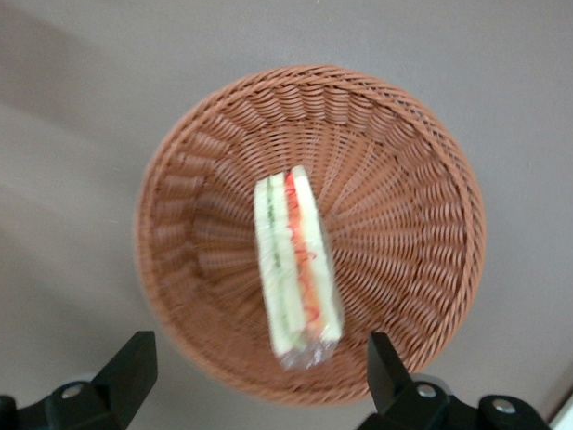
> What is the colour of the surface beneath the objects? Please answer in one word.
Grey
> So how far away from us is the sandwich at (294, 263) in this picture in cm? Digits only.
25.8
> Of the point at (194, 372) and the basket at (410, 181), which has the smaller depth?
basket at (410, 181)
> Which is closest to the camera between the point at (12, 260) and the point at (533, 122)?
point at (533, 122)
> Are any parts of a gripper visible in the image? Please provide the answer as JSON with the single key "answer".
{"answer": "yes"}
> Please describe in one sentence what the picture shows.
A plastic-wrapped sandwich with green and red fillings lies in a round brown wicker basket on a plain grey surface, with two black gripper fingers visible at the bottom of the picture.
